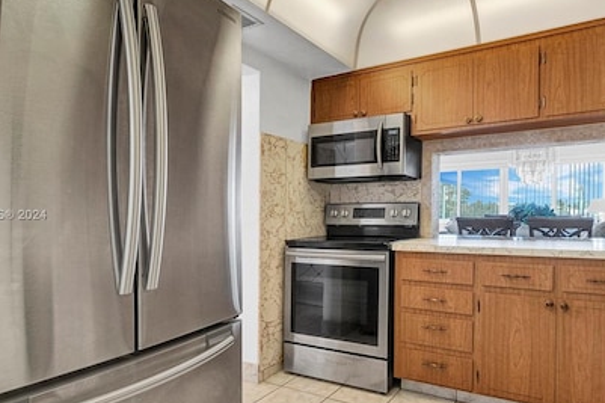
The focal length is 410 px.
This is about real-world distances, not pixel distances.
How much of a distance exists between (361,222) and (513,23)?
1697 mm

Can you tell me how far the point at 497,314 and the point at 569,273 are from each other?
0.43 m

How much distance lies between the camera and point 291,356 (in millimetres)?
2851

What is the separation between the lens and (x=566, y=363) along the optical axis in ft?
6.52

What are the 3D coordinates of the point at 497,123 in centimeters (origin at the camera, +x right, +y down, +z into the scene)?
(125, -50, 254)

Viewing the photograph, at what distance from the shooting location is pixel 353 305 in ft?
8.65

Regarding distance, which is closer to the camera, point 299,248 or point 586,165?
point 299,248

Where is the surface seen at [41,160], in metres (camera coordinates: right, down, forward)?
(-0.53, -0.08, 0.89)

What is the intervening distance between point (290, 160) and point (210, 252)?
1899 mm

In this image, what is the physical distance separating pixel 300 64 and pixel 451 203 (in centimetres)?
536

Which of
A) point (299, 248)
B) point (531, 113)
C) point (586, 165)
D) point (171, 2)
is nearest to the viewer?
point (171, 2)

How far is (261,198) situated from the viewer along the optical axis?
282cm

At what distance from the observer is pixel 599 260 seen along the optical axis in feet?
6.32

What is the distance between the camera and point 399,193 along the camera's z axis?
3145mm

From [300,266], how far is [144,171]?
6.33ft

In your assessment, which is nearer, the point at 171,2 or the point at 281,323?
the point at 171,2

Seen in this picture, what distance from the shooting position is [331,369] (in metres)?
2.67

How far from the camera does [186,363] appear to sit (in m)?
1.16

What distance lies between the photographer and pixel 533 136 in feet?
8.81

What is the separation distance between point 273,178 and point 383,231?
951mm

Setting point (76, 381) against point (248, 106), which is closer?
point (76, 381)

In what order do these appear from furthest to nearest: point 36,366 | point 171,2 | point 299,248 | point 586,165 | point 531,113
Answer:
point 586,165
point 299,248
point 531,113
point 171,2
point 36,366

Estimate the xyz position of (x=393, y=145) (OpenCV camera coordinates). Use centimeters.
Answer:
(64, -38, 283)
